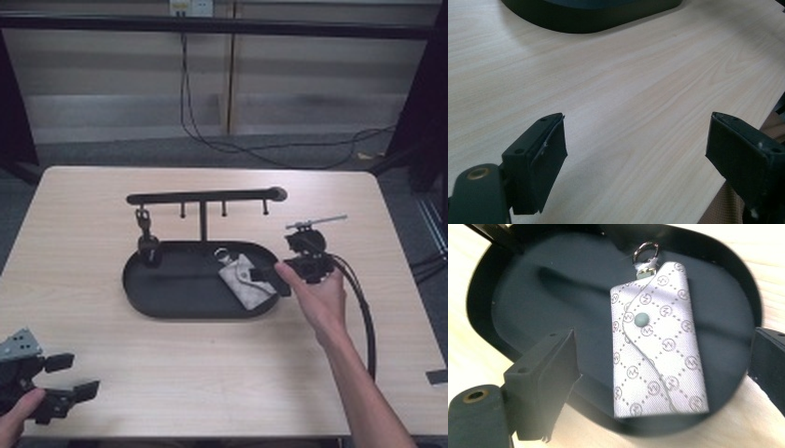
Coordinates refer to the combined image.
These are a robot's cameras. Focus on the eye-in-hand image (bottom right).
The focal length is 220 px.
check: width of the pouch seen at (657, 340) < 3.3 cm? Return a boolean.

False

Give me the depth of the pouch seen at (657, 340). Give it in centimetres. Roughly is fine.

15 cm

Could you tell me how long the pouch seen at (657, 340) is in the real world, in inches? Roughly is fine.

4 in

